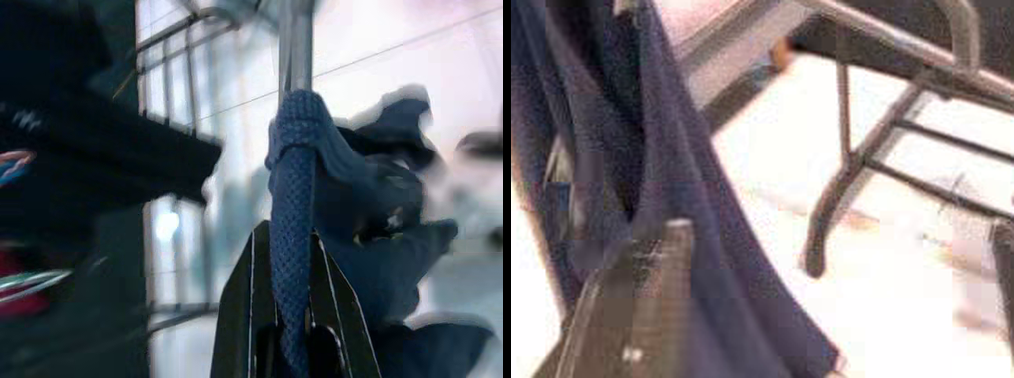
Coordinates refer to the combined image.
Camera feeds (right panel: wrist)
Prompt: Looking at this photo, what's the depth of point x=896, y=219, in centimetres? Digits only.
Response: 120.5

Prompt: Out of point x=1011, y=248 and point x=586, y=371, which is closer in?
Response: point x=586, y=371

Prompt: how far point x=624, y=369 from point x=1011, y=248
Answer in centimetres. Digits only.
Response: 5.5

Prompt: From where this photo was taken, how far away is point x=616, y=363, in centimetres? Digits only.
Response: 8.1

